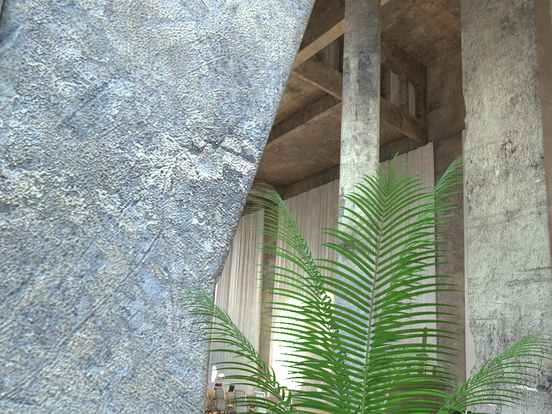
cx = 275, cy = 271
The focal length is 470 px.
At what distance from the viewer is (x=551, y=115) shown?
3.65 meters

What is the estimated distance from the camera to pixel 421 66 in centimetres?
1536

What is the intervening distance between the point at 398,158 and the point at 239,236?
945 centimetres

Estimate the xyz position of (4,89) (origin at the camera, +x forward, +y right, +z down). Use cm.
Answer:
(109, -62, -42)

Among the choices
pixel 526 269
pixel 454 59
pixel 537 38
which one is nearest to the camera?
pixel 526 269

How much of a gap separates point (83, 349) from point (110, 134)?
552 millimetres

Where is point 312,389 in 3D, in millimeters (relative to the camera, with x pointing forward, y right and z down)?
(16961, 1303, 4239)

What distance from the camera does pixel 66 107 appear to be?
1.17 meters

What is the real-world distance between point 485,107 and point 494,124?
193 mm

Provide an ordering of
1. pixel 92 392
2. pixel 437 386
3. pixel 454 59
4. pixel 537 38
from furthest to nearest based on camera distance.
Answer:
pixel 454 59 > pixel 437 386 > pixel 537 38 > pixel 92 392

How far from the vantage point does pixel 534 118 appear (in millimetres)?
3565

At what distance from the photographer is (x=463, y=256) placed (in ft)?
43.6

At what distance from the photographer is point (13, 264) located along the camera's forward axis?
1053mm

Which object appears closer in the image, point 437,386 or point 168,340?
point 168,340

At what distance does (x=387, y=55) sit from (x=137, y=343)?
15.1 metres

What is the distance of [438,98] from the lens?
14923 mm

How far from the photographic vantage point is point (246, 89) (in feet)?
5.02

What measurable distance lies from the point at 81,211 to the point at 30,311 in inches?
10.5

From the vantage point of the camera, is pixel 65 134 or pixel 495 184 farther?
pixel 495 184

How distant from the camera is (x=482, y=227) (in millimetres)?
3751

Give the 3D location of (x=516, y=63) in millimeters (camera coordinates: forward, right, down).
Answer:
(3758, 1905, -1644)

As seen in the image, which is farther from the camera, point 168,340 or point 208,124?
point 208,124

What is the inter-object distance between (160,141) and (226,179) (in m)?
0.23
